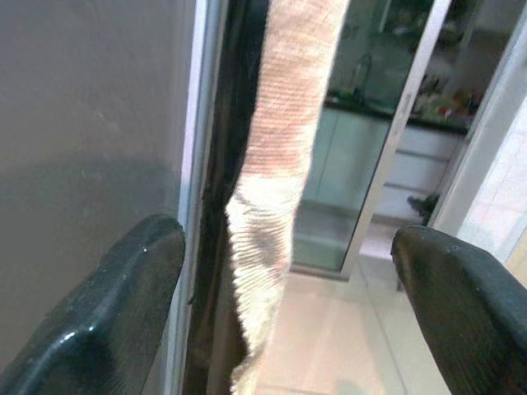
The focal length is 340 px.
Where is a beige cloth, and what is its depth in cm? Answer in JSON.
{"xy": [302, 30], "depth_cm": 10.5}
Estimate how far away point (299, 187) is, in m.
0.13
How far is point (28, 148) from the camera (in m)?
0.12
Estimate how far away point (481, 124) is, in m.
1.20
